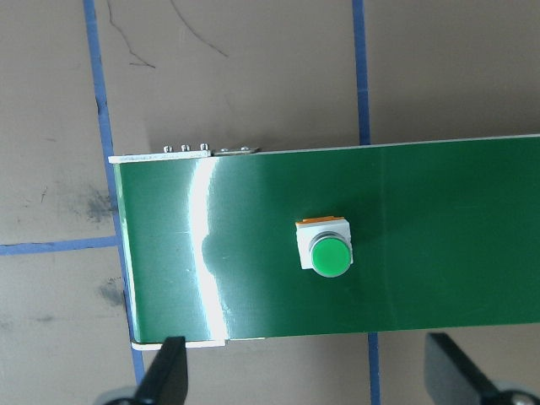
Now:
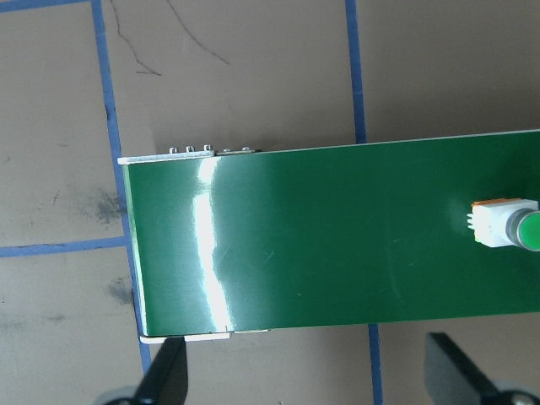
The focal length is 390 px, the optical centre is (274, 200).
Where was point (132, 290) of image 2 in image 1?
[124, 292]
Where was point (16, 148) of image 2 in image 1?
[2, 141]
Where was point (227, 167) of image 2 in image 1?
[224, 168]
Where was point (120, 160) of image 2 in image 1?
[111, 159]
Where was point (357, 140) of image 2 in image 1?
[361, 140]
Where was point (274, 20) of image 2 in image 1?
[276, 11]
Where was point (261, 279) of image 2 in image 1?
[259, 286]
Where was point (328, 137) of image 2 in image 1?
[330, 136]
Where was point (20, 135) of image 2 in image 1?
[6, 128]
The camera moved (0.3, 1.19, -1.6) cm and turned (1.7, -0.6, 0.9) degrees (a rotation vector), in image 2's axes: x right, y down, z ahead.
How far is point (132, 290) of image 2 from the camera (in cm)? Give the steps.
In image 1: (124, 292)
Lens distortion: small
With the camera's turn undone = (124, 292) rotated by (-1.7, 0.6, -0.9) degrees = (129, 306)
Shift in y = 306 - 290 = 16 px
Pixels from centre = 306 - 200 = 106 px
Depth = (focal length * move down - pixels from centre * move ahead) / shift = (390 * 1.19 - 106 * (-1.6)) / 16 = (464.1 - (-169.6)) / 16 = 633.7 / 16 = 39.6 cm
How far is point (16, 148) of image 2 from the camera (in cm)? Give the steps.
In image 1: (2, 141)
Lens distortion: small
With the camera's turn undone = (2, 141) rotated by (-1.7, 0.6, -0.9) degrees = (8, 157)
Shift in y = 157 - 148 = 9 px, too small to triangulate
Estimated depth ~ 39.2 cm
